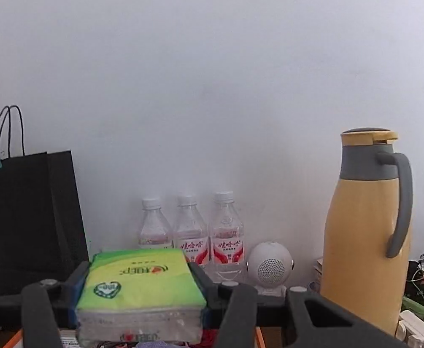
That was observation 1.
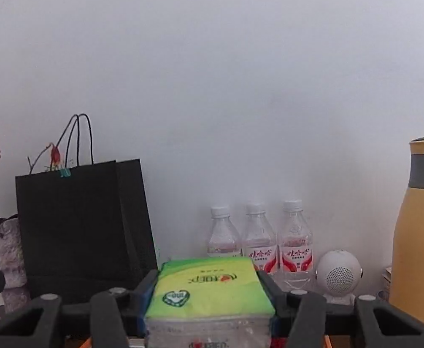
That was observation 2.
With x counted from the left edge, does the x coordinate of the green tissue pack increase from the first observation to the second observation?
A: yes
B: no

A

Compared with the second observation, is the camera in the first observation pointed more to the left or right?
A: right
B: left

A

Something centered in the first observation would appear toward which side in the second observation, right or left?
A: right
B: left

A

